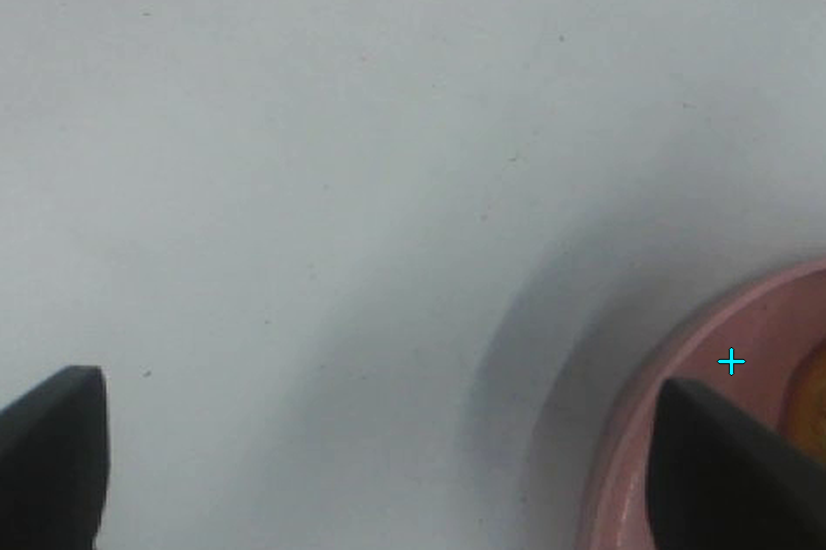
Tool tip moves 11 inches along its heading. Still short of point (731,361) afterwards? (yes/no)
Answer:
No.
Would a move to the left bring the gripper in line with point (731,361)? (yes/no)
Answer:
No.
